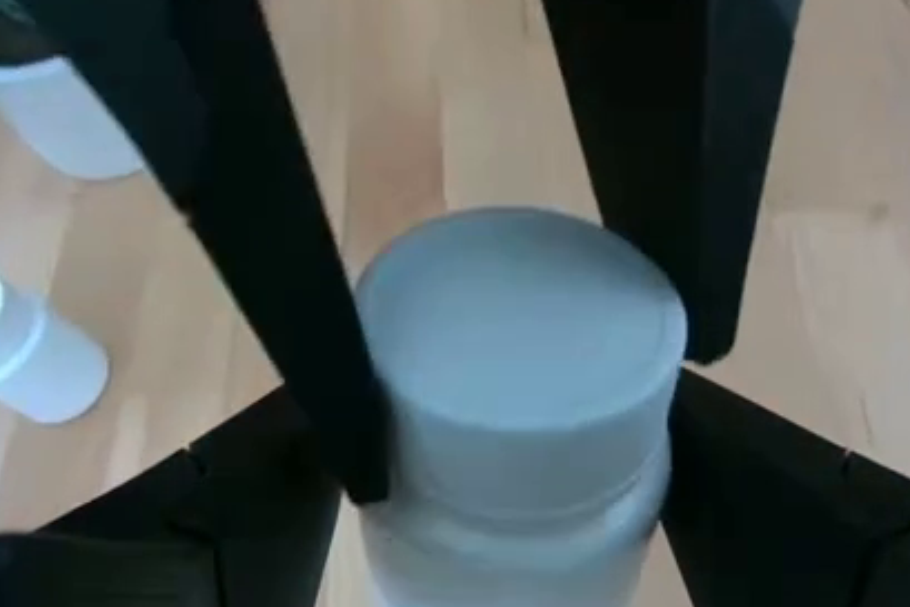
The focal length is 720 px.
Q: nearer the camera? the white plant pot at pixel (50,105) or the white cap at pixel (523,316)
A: the white cap
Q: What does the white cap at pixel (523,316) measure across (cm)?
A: 3.0 cm
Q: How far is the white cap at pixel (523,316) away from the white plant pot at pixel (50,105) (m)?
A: 0.310 m
